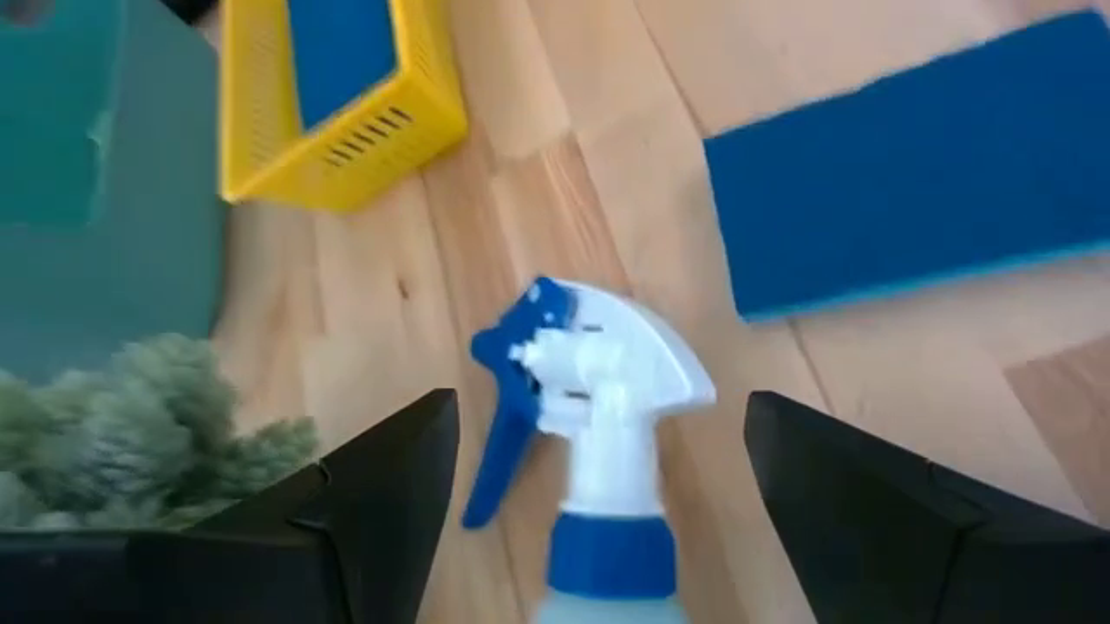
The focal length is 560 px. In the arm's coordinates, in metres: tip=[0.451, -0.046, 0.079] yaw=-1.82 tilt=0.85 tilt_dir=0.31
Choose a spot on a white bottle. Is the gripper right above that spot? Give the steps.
White bottle: at (599, 371)
Going straight down, the gripper lands at: (730, 454)
Error right in the picture: about -0.019 m
Error up in the picture: about 0.019 m
Picture right, in the arm's axes = (cos(yaw), sin(yaw)) = (cos(-1.82), sin(-1.82)) = (-0.247, -0.969)
Picture up, in the arm's axes = (-sin(yaw), cos(yaw)) = (0.969, -0.247)
Move = error right * picture right + error up * picture up = -0.019 * (-0.247, -0.969) + 0.019 * (0.969, -0.247) = (0.023, 0.014) m
Target = tip + move = (0.451, -0.046) + (0.023, 0.014) = (0.474, -0.032) m
Length of the move = sqrt(0.023^2 + 0.014^2) = 0.027 m
Lined up (within 0.02 m)? 0.027 >= 0.02, so no
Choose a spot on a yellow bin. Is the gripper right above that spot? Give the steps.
Yellow bin: at (321, 170)
Going straight down, the gripper lands at: (730, 454)
Error right in the picture: about -0.153 m
Error up in the picture: about 0.127 m
Picture right, in the arm's axes = (cos(yaw), sin(yaw)) = (cos(-1.82), sin(-1.82)) = (-0.247, -0.969)
Picture up, in the arm's axes = (-sin(yaw), cos(yaw)) = (0.969, -0.247)
Move = error right * picture right + error up * picture up = -0.153 * (-0.247, -0.969) + 0.127 * (0.969, -0.247) = (0.161, 0.117) m
Target = tip + move = (0.451, -0.046) + (0.161, 0.117) = (0.612, 0.071) m
Length of the move = sqrt(0.161^2 + 0.117^2) = 0.199 m
Lined up (within 0.02 m)? 0.199 >= 0.02, so no
